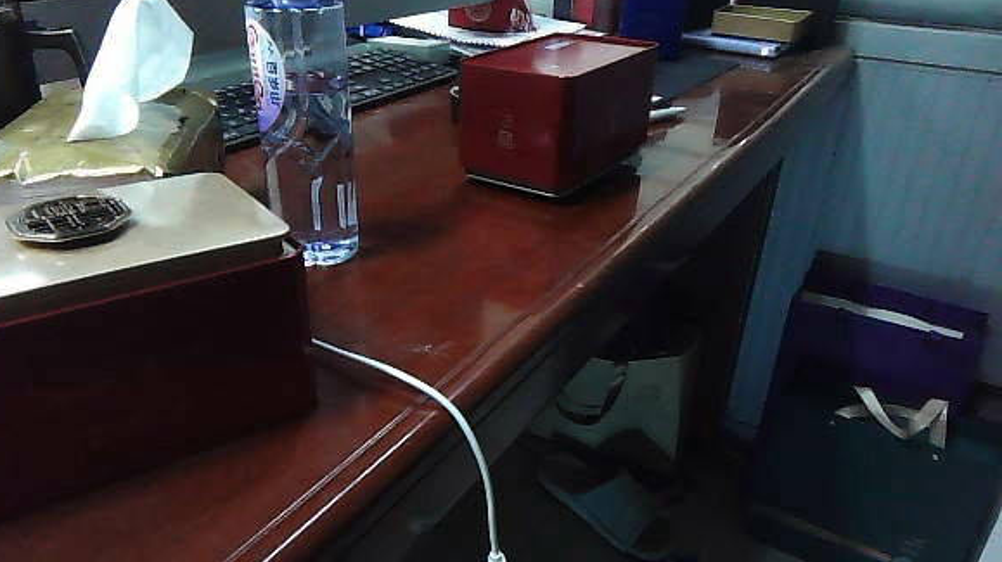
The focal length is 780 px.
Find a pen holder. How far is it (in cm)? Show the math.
Position in the image: (653, 7)
Edge pixels: (623, 10), (683, 17)
Size in pixels = √((683 − 623)² + (17 − 10)²) = 60 px
Physical size ≈ 7.9 cm
Distance = focal length × physical size / size in pixels = 780 × 7.9 / 60 = 102.7 cm
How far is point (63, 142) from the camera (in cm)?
40.6
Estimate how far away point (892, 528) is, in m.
1.226
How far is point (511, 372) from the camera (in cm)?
41.7
